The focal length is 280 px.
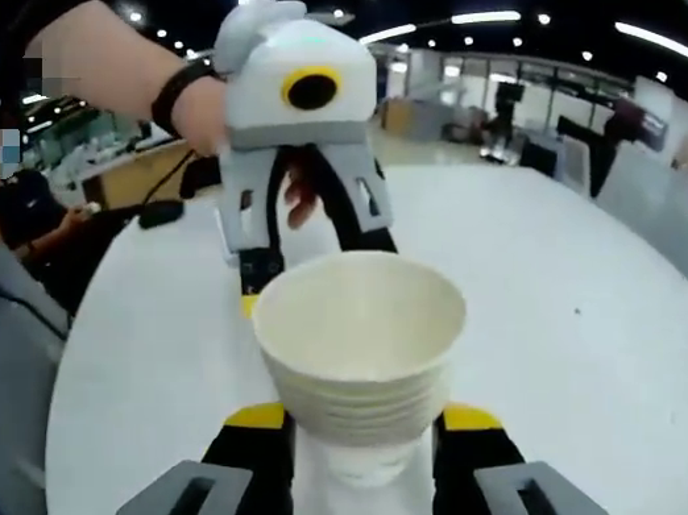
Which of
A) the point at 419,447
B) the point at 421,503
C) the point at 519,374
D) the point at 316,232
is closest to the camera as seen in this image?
the point at 421,503

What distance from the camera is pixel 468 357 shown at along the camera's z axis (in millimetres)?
205

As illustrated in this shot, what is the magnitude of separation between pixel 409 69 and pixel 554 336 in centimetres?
589.4

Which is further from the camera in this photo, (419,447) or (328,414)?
(419,447)

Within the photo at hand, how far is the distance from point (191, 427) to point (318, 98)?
22.1 cm

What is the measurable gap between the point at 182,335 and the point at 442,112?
5.210 meters

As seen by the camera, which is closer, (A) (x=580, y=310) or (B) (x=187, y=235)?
(A) (x=580, y=310)

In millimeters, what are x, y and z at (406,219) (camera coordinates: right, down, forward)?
(93, -58, 410)

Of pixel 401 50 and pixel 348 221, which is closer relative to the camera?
pixel 348 221

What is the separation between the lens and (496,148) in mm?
3884

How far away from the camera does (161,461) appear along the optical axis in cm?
12.4

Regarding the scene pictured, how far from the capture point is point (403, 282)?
0.366 feet

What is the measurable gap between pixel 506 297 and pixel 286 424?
0.270 meters

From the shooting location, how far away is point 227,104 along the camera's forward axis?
11.8 centimetres

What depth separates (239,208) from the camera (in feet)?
0.455

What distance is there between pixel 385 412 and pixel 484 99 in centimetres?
559.4

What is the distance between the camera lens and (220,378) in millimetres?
189

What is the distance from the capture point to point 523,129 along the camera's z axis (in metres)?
3.560

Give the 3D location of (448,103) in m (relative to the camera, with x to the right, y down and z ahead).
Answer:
(1.892, -2.936, 4.408)

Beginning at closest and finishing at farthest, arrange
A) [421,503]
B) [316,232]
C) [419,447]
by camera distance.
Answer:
1. [421,503]
2. [419,447]
3. [316,232]

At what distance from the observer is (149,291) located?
27.3cm

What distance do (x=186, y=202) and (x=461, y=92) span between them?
5418 millimetres

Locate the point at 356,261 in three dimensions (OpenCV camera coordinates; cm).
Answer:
(0.5, 0.2, 11.4)
